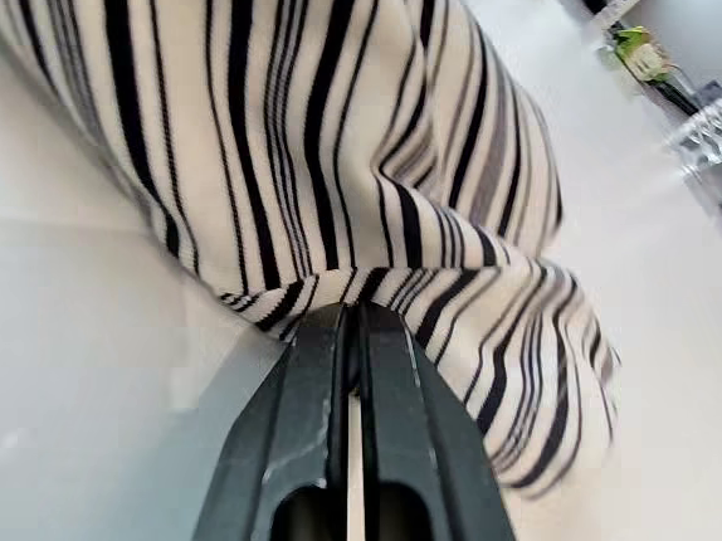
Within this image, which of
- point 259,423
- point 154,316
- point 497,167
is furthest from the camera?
point 497,167

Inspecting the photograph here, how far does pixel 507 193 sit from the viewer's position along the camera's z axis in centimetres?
12.5

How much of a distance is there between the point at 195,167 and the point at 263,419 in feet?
0.187

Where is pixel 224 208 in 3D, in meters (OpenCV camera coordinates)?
(-0.032, -0.014, 0.090)

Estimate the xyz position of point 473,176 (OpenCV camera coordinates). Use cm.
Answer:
(3.4, -2.9, 11.9)

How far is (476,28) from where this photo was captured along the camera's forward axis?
0.364 feet

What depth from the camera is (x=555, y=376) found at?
0.117 meters

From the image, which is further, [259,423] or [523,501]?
[523,501]

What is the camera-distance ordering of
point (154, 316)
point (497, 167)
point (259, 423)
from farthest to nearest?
point (497, 167)
point (154, 316)
point (259, 423)

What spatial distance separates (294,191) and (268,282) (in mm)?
23

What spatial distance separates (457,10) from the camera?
0.105 m

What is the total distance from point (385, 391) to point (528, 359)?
0.068 meters

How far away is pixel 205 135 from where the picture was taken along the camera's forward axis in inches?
3.37

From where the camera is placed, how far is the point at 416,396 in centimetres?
6.4

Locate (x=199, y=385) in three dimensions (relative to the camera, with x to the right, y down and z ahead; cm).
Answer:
(-3.6, 2.5, 8.3)

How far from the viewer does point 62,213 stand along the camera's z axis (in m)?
0.085

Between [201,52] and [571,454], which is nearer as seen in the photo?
[201,52]

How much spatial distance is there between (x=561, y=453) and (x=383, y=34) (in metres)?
0.120

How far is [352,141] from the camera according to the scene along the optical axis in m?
0.093

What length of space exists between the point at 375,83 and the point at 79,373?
88 millimetres

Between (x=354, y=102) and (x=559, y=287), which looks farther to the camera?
(x=559, y=287)

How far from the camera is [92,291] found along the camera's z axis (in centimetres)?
8.2
